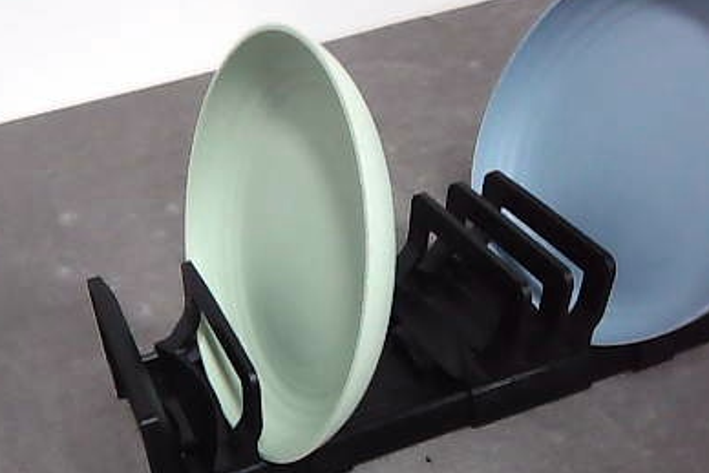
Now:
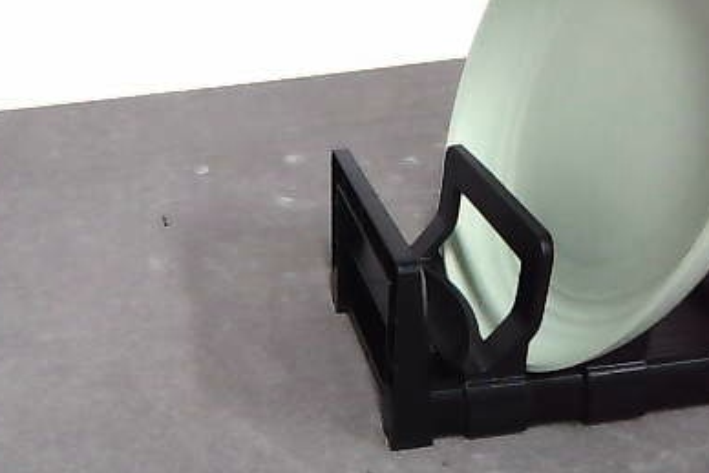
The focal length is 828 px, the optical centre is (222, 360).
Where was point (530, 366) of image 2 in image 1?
[265, 455]
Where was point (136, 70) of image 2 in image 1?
out of view
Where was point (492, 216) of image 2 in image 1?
[219, 335]
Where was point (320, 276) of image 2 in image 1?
[102, 362]
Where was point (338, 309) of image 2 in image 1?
[120, 396]
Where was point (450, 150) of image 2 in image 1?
[185, 266]
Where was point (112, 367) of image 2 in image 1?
out of view
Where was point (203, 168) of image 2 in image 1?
out of view
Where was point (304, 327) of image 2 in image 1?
[91, 420]
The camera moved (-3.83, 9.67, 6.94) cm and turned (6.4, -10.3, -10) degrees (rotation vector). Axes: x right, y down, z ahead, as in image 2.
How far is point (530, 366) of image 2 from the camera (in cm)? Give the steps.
Same point in image 1: (265, 455)
Lens distortion: small
Without the rotation = (265, 455) rotated by (-6.4, 10.3, 10) degrees = (393, 573)
Disparity in y = 573 - 366 = 207 px
Pixels from centre = 573 - 360 = 213 px
Depth = (focal length * move down - pixels from centre * move ahead) / disparity = (828 * 9.67 - 213 * 6.94) / 207 = (8006.76 - 1478.22) / 207 = 6528.54 / 207 = 31.5 cm
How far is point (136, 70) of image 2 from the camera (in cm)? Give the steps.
Same point in image 1: out of view, so can't triangulate
Depth by eye ~ 74.3 cm
